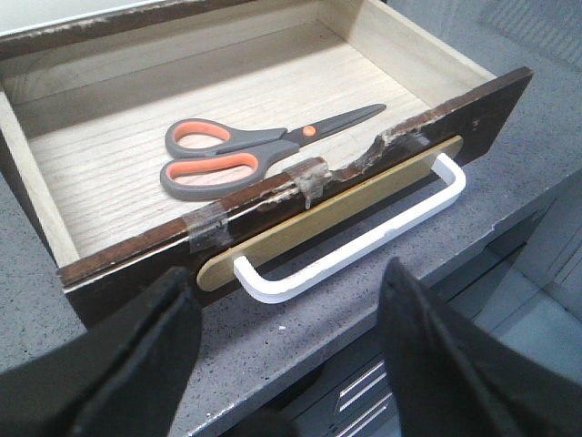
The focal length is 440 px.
What depth does the camera see the open drawer at x=109, y=272 at?
Options: 19 cm | 10 cm
19 cm
Which is more close to camera, pixel x=267, y=155 or pixel x=388, y=40?
Options: pixel x=388, y=40 | pixel x=267, y=155
pixel x=267, y=155
I need to know if pixel x=431, y=375 is closer than 10 cm to the camera.
Options: Yes | No
Yes
I'd like the distance from the camera to pixel x=554, y=161.
Options: 51 cm | 16 cm | 91 cm | 29 cm
51 cm
